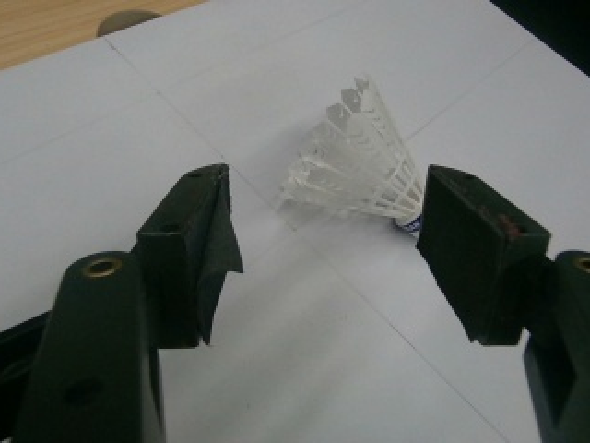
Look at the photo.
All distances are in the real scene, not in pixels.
The straight-line distance between the spot at (402, 244) and the spot at (550, 377) is 12.7 centimeters.
The camera is separated from the spot at (255, 152) by 20.4 centimeters.
The range from the camera to the spot at (354, 233) is 19.3 centimeters.
Going straight from the spot at (255, 152) to the spot at (354, 233) covers 6.5 centimeters.
Between the spot at (408, 303) and the spot at (509, 163), the distance is 12.4 centimeters.
The front-to-back separation from the spot at (402, 244) back to the spot at (509, 163) is 4.5 centimeters.
The spot at (471, 122) and the spot at (550, 377) differ in depth, and the closer of them is the spot at (550, 377).
